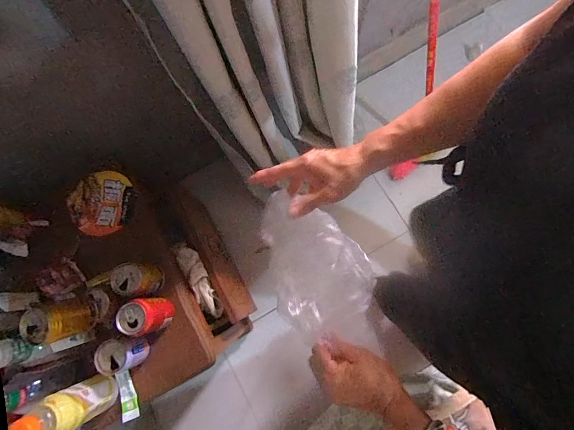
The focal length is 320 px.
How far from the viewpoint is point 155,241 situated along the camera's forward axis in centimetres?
84.0

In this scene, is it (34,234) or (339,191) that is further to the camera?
(34,234)

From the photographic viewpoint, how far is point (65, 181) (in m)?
0.748

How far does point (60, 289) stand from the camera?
2.242 feet

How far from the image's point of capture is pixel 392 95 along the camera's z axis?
4.495 feet

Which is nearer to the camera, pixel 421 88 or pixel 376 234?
pixel 376 234

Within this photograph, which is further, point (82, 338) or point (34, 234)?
point (34, 234)

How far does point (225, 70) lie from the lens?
2.110 ft

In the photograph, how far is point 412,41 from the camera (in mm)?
1302

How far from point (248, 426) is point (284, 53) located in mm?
1202

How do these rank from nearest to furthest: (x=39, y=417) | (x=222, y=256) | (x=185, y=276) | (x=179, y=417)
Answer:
(x=39, y=417), (x=185, y=276), (x=222, y=256), (x=179, y=417)

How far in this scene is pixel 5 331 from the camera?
1.905 ft

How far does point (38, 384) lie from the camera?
21.68 inches

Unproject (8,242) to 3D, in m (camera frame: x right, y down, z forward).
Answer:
(-0.612, 0.061, 0.702)

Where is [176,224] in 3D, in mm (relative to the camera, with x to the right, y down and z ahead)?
(-304, 25, 882)

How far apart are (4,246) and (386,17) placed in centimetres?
125.6

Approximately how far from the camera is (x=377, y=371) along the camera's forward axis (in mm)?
367

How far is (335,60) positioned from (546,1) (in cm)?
150.6

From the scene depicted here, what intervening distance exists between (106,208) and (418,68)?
4.208 feet

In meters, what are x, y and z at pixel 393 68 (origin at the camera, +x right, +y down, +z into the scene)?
(0.448, -0.620, 1.348)

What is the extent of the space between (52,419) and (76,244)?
367 mm

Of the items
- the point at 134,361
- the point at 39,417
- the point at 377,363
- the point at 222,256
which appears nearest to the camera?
the point at 377,363

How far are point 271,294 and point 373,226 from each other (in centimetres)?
45.5
